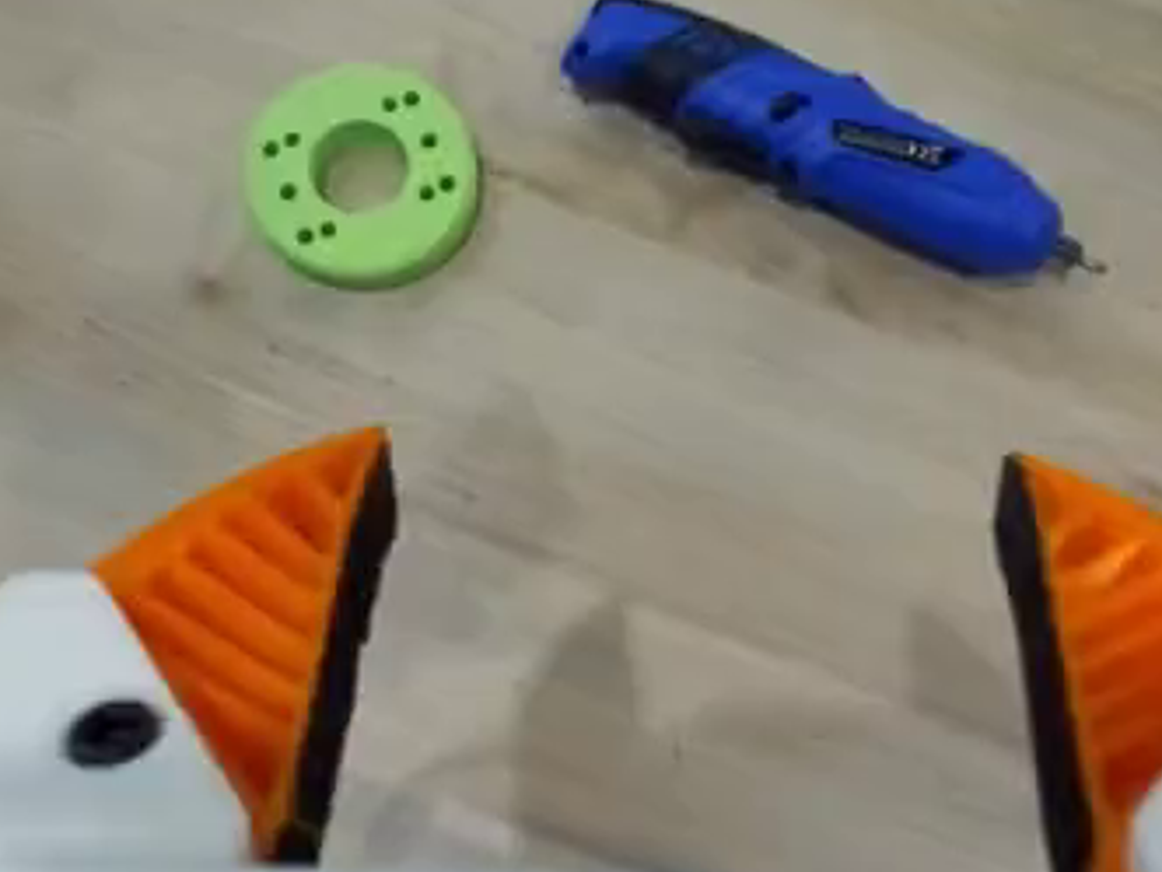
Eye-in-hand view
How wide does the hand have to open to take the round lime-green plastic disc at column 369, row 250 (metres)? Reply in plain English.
It measures about 0.089 m.

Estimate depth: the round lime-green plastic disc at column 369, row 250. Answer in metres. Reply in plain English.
The round lime-green plastic disc at column 369, row 250 sits about 0.489 m away.

